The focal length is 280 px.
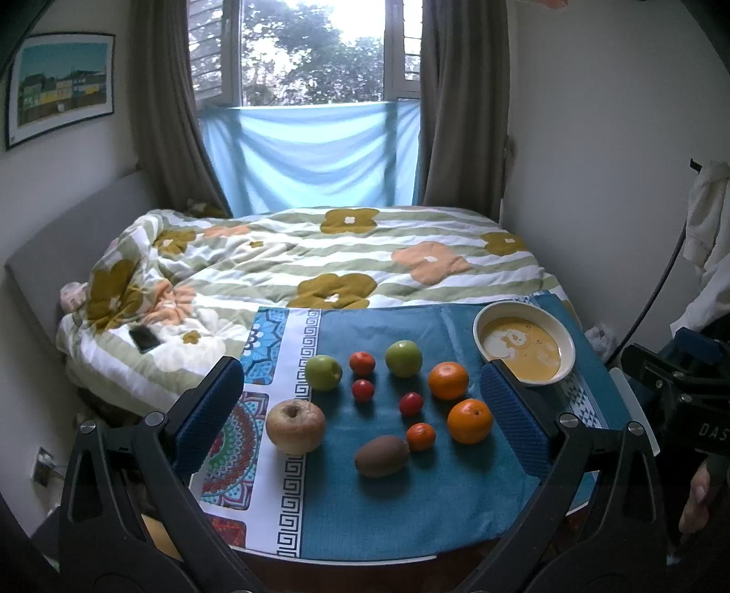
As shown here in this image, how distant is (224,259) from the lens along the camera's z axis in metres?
1.027

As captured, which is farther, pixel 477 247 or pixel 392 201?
pixel 392 201

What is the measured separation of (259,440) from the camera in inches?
11.98

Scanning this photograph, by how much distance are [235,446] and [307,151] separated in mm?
1553

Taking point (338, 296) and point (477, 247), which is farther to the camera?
point (477, 247)

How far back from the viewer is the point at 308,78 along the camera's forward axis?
128.0cm

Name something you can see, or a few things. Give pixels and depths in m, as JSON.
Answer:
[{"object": "pale wrinkled apple", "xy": [294, 424], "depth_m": 0.272}, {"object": "flowered quilt", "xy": [320, 256], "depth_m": 1.066}, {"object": "kiwi", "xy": [382, 454], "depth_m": 0.267}, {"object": "phone", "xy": [144, 338], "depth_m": 0.666}]

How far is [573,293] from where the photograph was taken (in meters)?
0.953

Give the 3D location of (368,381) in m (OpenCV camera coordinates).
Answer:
(0.006, 0.152, 0.396)

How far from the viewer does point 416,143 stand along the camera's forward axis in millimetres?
1532

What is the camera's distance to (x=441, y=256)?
104.3 cm

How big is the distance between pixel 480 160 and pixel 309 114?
3.332 feet

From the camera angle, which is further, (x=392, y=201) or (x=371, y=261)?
(x=392, y=201)

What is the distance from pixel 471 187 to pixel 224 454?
5.485 ft

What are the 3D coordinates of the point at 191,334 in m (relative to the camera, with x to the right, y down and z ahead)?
(-0.510, 0.165, 0.703)

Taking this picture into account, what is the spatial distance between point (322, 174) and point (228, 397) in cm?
164.4

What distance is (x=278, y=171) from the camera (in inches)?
60.63

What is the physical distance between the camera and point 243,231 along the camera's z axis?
1.179 metres
